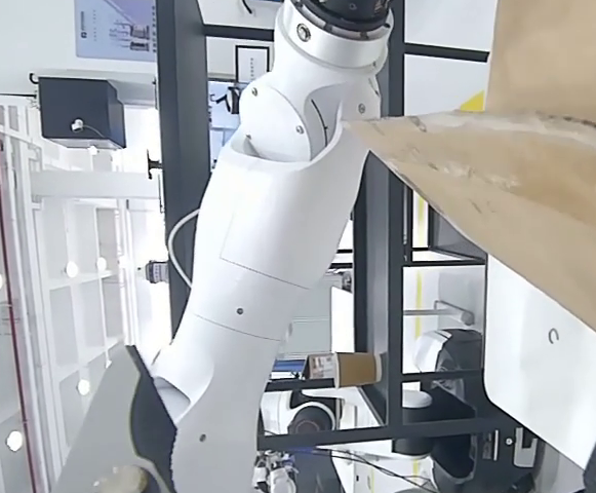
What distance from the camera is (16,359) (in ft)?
16.237

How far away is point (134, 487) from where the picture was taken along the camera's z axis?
0.262ft

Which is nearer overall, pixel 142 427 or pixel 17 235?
pixel 142 427

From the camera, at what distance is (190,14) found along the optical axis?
88.8 centimetres

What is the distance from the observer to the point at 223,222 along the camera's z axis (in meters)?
0.407

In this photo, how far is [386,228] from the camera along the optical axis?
808 mm

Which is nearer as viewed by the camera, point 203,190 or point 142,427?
point 142,427

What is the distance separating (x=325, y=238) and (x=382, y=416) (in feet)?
1.890

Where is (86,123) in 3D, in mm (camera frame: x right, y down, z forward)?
(-1369, -767, 3671)

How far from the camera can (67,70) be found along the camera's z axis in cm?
347.1

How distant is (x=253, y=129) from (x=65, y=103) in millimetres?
3623

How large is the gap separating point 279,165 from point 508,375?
0.423 m

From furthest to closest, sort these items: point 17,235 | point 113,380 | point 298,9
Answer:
point 17,235, point 298,9, point 113,380

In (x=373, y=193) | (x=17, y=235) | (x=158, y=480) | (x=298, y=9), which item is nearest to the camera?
(x=158, y=480)

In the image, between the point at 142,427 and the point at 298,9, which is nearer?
the point at 142,427

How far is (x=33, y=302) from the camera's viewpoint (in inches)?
193.00

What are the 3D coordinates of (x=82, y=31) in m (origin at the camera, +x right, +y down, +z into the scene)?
(-1.272, -1.256, 3.366)

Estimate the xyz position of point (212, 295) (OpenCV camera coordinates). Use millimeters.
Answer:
(-67, 43, 413)

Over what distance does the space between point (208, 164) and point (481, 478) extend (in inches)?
44.95

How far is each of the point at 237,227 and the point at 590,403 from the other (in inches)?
14.41

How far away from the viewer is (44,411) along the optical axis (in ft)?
16.212

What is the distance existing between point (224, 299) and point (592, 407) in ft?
1.168

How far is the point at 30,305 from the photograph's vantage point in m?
4.895
